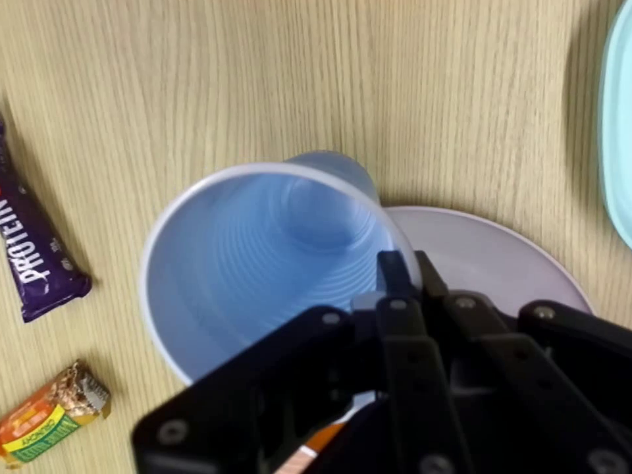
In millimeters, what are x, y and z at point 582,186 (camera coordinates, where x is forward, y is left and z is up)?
(298, -164, 31)

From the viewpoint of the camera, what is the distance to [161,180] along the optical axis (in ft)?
1.071

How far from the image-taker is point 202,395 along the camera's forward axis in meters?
0.095

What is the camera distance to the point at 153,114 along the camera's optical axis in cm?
31.6

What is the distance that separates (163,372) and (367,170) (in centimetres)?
21.6

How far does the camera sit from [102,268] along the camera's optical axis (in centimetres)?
34.9

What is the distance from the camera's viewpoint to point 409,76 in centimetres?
29.2

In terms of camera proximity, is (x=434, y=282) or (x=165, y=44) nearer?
(x=434, y=282)

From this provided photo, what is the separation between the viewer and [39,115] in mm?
325

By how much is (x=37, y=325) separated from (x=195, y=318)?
0.809 feet

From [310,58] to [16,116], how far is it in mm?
204

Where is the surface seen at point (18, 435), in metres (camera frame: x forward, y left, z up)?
(0.368, 0.227, -0.151)

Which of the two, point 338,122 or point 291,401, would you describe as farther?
point 338,122

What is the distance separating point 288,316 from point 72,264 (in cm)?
20.2

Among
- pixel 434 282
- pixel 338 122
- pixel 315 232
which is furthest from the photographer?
pixel 338 122

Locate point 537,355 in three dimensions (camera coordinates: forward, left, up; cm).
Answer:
(9.7, -4.5, -2.4)

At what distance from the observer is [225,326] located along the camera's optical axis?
0.650ft

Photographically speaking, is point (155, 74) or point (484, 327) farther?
point (155, 74)

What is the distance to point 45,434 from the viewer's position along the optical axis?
1.200ft

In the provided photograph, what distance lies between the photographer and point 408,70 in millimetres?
292

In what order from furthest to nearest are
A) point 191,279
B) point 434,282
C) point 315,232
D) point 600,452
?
point 315,232, point 191,279, point 434,282, point 600,452

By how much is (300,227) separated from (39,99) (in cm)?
20.4

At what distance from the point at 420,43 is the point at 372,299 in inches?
7.98
